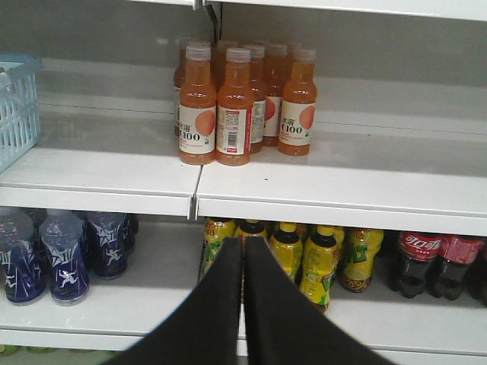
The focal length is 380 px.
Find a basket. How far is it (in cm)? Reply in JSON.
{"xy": [19, 109], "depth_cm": 61.0}
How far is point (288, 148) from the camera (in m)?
0.737
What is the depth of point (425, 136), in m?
0.883
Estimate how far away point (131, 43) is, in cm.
81.3
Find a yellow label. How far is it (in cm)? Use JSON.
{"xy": [288, 254], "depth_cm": 70.0}
